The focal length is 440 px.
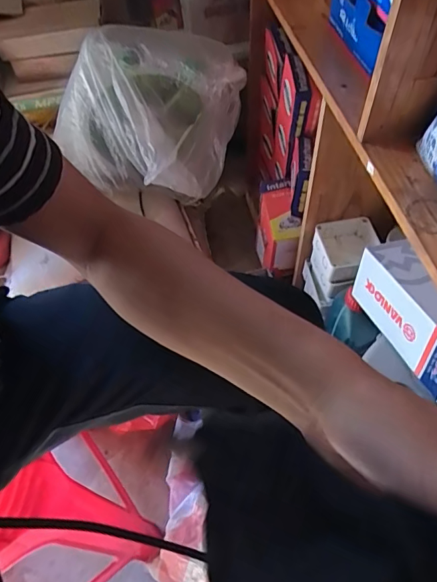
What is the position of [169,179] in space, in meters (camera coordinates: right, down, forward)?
(-0.121, -0.276, 1.082)

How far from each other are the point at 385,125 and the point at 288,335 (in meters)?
0.432

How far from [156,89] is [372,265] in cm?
64.3

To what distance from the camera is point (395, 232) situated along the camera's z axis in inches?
31.33

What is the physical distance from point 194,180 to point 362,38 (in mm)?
549

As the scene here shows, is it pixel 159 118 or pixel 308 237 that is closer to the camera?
pixel 308 237

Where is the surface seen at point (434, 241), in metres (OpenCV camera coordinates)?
(0.233, -0.054, 0.473)

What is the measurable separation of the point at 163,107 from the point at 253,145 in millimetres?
318

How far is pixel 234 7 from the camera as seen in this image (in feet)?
3.583

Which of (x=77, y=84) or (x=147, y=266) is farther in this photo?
(x=77, y=84)

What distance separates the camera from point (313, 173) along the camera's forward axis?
809mm

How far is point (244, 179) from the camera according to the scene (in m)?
1.325

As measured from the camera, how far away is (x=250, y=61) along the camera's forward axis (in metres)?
1.105

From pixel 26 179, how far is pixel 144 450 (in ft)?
2.629

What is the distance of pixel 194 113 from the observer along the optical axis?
1024 millimetres

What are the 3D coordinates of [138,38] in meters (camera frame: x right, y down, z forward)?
(-0.168, -0.533, 0.926)

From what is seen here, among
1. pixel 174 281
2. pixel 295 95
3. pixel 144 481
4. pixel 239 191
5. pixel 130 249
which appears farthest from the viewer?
pixel 239 191

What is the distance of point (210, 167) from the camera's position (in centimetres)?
107.3

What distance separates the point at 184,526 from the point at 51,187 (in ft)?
2.069

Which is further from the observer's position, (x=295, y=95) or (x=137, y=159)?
(x=137, y=159)

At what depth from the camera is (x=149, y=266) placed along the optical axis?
0.324 metres

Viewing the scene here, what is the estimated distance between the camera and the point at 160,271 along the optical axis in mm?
316

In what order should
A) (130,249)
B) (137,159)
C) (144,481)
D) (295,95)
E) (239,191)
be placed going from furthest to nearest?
(239,191)
(137,159)
(144,481)
(295,95)
(130,249)
